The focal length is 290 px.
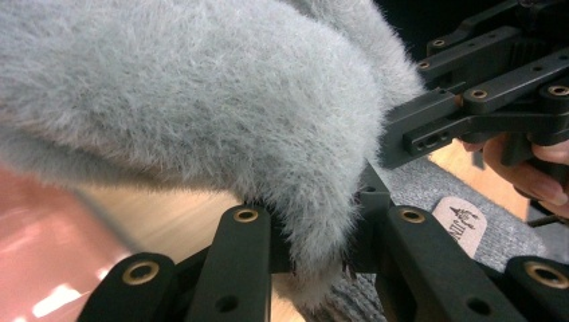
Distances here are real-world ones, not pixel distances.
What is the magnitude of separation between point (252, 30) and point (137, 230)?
24.8cm

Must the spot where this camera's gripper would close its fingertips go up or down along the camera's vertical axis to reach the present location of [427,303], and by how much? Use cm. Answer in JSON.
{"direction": "down", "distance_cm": 1.7}

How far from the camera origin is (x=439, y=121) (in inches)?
4.36

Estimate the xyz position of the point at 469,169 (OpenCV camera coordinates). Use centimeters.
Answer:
(29.5, 1.3, 46.4)

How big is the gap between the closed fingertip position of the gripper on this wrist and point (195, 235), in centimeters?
20.2

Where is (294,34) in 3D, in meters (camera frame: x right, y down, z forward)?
(0.003, -0.035, 0.081)

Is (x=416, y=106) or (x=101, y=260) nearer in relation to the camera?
(x=416, y=106)

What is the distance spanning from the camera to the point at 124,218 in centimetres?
26.9

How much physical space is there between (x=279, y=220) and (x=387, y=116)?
53 millimetres

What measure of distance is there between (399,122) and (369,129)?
19 millimetres

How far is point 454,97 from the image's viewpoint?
108 millimetres

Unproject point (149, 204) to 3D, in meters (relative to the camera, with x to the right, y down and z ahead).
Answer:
(-0.132, 0.042, 0.284)

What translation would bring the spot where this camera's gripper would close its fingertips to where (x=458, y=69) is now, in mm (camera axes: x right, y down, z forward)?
(73, -51, 24)

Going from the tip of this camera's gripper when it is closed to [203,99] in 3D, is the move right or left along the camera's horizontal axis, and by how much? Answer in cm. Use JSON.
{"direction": "left", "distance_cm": 3.0}

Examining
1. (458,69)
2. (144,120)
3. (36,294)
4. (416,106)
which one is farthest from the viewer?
(36,294)

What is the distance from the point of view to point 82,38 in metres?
0.070

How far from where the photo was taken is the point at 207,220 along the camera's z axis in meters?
0.291

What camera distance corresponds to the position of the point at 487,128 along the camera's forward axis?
4.41 inches

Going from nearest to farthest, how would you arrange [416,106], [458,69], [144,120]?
[144,120] < [416,106] < [458,69]

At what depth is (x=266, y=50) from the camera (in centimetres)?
7.6

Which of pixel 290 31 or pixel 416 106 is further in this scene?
pixel 416 106

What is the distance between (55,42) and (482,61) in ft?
0.538

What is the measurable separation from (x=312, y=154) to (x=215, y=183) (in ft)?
0.091

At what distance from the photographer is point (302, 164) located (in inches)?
2.93

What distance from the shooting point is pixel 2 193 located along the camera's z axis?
0.773 ft

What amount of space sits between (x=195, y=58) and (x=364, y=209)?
59mm
